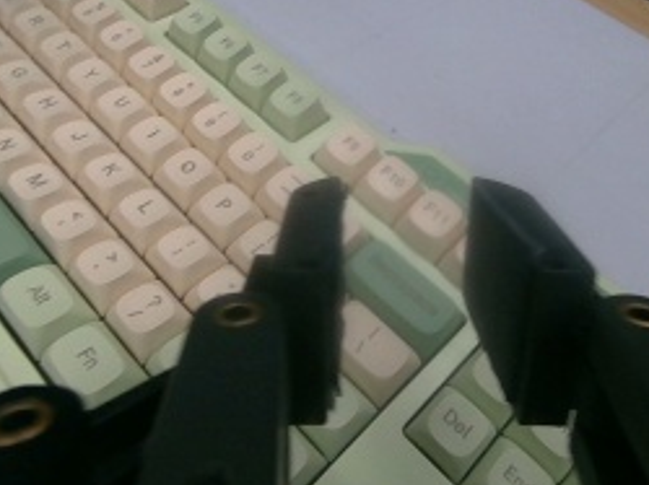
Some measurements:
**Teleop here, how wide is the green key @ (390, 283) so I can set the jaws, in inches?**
0.7 in

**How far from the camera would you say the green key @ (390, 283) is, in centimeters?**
16.4 cm

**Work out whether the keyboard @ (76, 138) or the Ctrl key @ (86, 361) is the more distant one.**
the keyboard

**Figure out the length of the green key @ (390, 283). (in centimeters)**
3.5 cm

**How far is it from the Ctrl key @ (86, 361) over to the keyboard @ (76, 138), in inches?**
3.1 in

